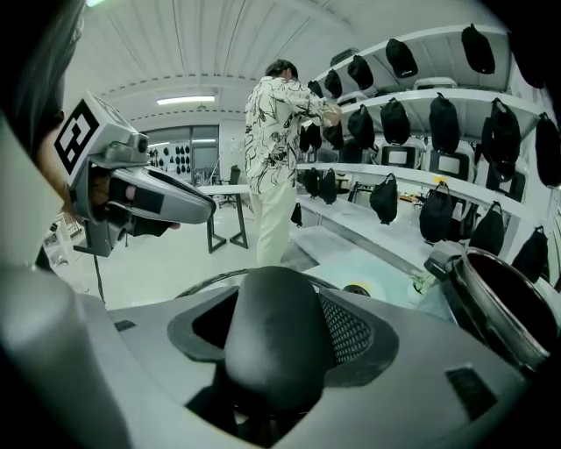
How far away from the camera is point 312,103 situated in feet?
1.60

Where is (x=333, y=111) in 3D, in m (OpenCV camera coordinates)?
(0.272, -0.553, 0.510)

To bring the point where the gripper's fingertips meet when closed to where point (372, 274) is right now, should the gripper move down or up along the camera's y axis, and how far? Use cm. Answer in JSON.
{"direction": "down", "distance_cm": 11.0}

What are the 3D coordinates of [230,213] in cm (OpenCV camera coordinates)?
(-108.6, -23.2, 291.8)

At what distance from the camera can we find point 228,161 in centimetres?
361.0

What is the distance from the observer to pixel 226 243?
1.76 m

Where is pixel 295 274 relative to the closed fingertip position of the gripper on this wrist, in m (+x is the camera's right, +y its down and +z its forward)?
(0.022, -0.009, 0.004)

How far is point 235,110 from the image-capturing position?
326.7 cm

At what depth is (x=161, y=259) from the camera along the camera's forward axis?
4.316 feet

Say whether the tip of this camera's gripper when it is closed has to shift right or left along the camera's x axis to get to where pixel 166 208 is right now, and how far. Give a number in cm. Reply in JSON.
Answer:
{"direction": "left", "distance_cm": 9.6}

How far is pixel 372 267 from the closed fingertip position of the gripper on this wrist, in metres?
0.45

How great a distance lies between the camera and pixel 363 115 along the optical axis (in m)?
0.54

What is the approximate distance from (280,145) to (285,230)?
0.52 meters

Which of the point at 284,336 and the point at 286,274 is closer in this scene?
the point at 284,336

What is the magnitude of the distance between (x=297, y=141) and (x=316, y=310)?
803mm

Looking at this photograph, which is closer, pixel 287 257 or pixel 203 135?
pixel 287 257

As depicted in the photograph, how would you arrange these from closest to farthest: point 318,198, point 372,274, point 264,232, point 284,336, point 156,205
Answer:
point 284,336 → point 156,205 → point 372,274 → point 264,232 → point 318,198

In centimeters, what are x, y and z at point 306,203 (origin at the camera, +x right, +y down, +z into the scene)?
(27.8, -20.7, 129.8)

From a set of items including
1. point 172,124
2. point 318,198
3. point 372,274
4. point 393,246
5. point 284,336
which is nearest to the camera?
point 284,336

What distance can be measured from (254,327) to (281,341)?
0.76 inches

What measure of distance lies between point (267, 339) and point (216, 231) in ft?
7.30

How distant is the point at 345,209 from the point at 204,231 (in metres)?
2.10

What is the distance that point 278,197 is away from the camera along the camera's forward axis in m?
0.76

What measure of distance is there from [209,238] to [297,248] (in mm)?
1096

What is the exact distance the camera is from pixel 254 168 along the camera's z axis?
2.377 feet

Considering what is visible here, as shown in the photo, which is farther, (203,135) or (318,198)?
(203,135)

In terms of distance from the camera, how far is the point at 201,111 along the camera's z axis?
2.97 m
